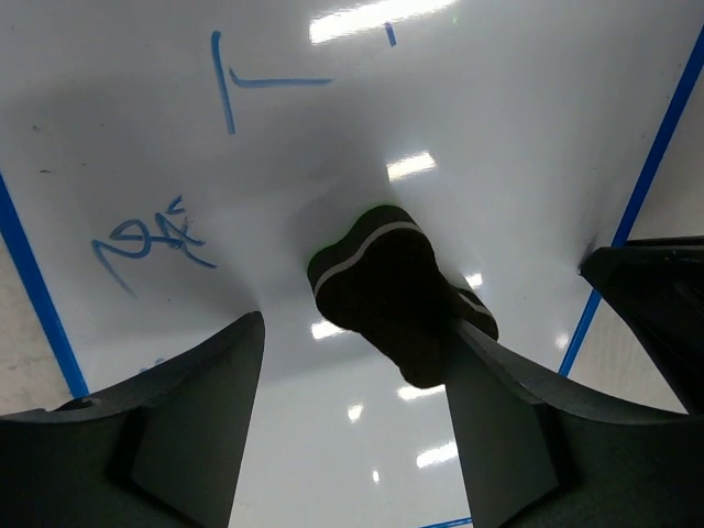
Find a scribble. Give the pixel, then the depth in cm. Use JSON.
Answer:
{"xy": [149, 237], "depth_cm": 13.3}

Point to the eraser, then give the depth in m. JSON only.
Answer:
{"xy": [385, 292], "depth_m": 0.135}

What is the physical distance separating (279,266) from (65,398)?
100 mm

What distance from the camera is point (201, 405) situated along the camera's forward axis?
90 millimetres

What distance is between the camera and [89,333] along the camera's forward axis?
0.148m

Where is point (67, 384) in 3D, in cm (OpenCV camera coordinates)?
(-10.7, 4.2, 15.9)

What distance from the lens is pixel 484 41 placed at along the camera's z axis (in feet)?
0.399

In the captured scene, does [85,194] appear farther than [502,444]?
Yes

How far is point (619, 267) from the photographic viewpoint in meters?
0.155

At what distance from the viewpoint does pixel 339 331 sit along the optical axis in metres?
0.168

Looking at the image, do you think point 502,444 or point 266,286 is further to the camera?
point 266,286

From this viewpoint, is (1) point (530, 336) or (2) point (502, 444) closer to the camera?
(2) point (502, 444)

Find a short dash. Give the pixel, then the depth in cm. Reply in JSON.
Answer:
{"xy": [389, 33], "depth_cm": 11.6}

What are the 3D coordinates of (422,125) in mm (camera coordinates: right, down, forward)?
(21, -44, 131)

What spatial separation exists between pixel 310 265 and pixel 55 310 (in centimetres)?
8.6

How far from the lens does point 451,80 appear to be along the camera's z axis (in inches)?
4.94

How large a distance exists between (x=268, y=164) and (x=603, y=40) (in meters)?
0.107

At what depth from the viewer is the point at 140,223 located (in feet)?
0.429

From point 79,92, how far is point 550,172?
14.4 centimetres

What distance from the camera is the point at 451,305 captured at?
142 millimetres

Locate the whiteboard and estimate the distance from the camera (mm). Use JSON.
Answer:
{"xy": [495, 132], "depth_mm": 137}
